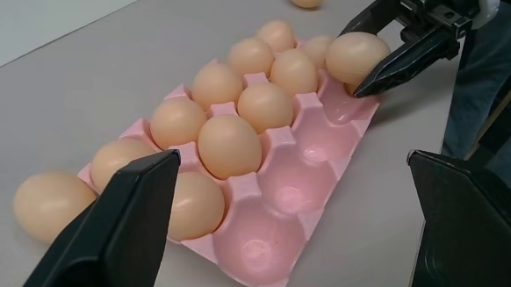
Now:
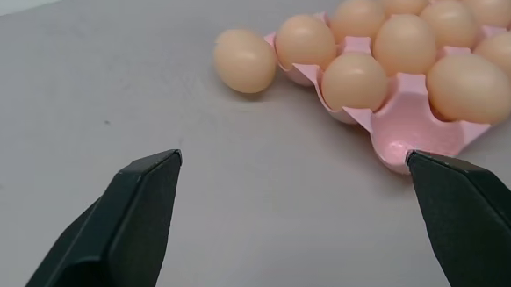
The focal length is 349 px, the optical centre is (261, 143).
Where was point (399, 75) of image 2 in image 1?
[230, 179]
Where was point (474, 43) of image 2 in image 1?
[292, 118]
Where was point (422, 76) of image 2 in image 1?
[253, 175]
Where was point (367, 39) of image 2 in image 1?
[191, 144]
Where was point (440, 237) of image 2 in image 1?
on the gripper
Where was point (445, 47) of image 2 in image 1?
[268, 131]
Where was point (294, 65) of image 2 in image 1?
hidden
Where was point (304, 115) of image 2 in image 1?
hidden
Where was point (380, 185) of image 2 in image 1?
out of view
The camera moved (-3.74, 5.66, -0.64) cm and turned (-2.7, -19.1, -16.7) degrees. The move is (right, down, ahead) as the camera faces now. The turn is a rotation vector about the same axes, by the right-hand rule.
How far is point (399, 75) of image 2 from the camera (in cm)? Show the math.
Match in image 1: (230, 179)
Lens distortion: small
With the camera's turn undone = (230, 179) rotated by (2.7, 19.1, 16.7) degrees = (339, 170)
Shift in y = 170 - 75 = 95 px
Pixels from centre = 170 - 143 = 27 px
Depth = (focal length * move down - pixels from centre * move ahead) / shift = (349 * 5.66 - 27 * (-0.64)) / 95 = (1975.34 - (-17.28)) / 95 = 1992.62 / 95 = 21.0 cm
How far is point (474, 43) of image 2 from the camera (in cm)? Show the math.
Match in image 1: (292, 118)
Lens distortion: small
With the camera's turn undone = (292, 118) rotated by (2.7, 19.1, 16.7) degrees = (426, 127)
Shift in y = 127 - 43 = 84 px
Pixels from centre = 127 - 143 = -16 px
Depth = (focal length * move down - pixels from centre * move ahead) / shift = (349 * 5.66 - (-16) * (-0.64)) / 84 = (1975.34 - 10.24) / 84 = 1965.1 / 84 = 23.4 cm
